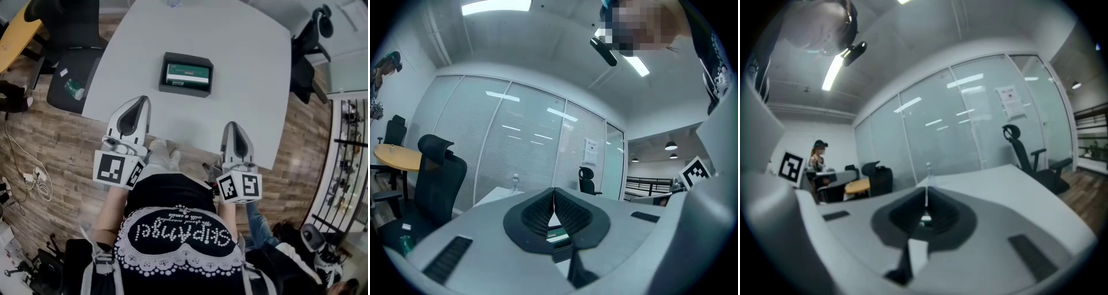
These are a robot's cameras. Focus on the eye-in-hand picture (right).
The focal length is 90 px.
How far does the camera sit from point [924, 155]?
Estimated at 140 cm.
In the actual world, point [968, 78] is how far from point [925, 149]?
approx 133 cm
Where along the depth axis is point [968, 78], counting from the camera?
It's about 105 cm away.
